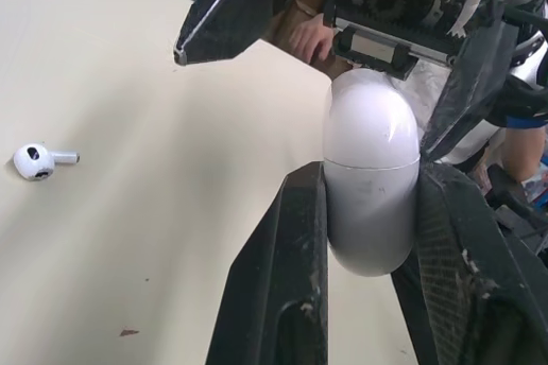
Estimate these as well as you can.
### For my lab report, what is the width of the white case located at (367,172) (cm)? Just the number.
1.9

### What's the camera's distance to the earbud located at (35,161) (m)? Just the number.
0.209

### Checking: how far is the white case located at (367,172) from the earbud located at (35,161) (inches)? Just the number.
7.9

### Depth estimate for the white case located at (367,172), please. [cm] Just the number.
8.3

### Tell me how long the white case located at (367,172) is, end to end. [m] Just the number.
0.045

